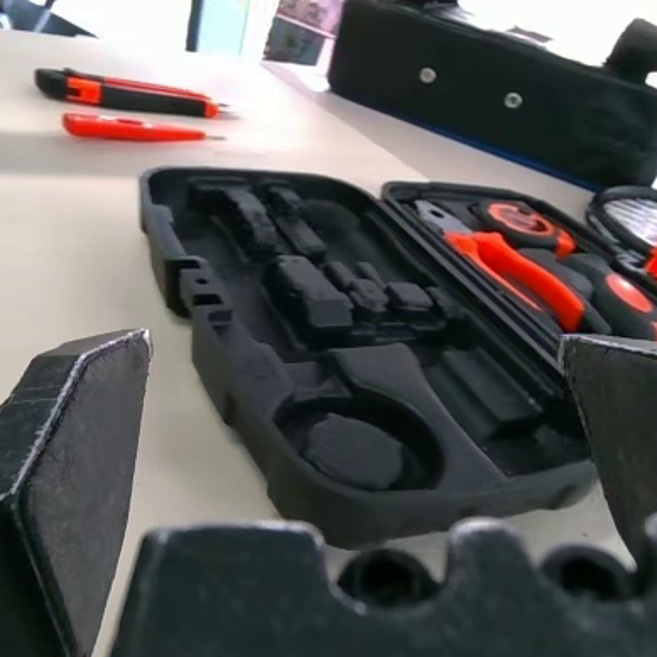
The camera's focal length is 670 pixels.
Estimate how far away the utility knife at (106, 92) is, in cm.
49.2
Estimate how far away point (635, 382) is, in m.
0.08
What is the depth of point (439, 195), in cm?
42.3
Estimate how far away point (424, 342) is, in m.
0.29
